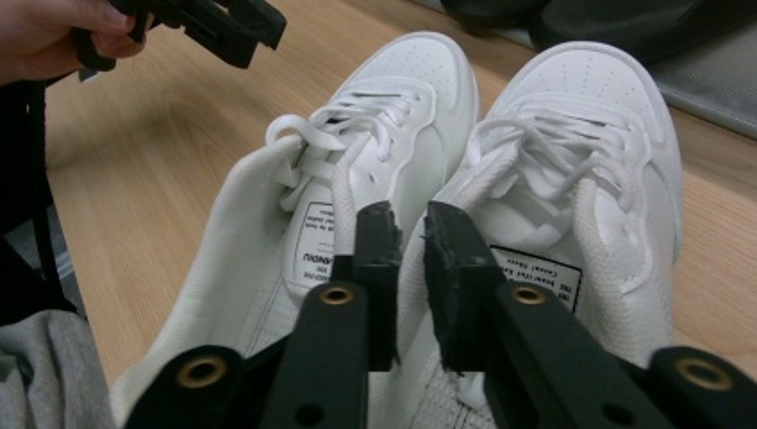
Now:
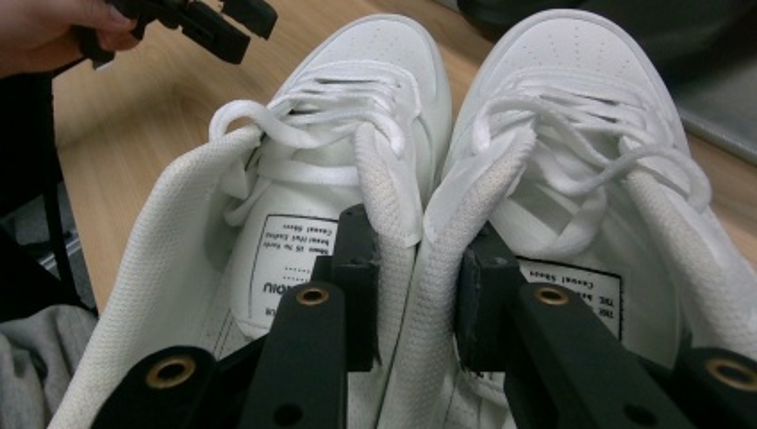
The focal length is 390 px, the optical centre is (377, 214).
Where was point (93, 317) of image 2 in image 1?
[84, 321]
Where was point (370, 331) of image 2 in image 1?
moved
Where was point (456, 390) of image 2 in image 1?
hidden
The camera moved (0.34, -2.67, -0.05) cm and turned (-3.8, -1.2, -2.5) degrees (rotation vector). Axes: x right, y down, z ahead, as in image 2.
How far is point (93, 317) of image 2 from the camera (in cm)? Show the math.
In image 1: (84, 321)
Lens distortion: small
Corrected for the turn = (84, 321) rotated by (3.8, 1.2, 2.5) degrees = (97, 280)
Disparity in y = 280 - 317 = -37 px
Pixels from centre = 280 - 214 = 66 px
Depth = (focal length · move down - pixels from centre · move ahead) / disparity = (390 · (-2.67) - 66 · (-0.05)) / (-37) = (-1041.3 - (-3.3)) / (-37) = -1038 / (-37) = 28.1 cm
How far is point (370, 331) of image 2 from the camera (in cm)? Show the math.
In image 1: it moved, so can't triangulate
Estimated depth ≈ 8.1 cm
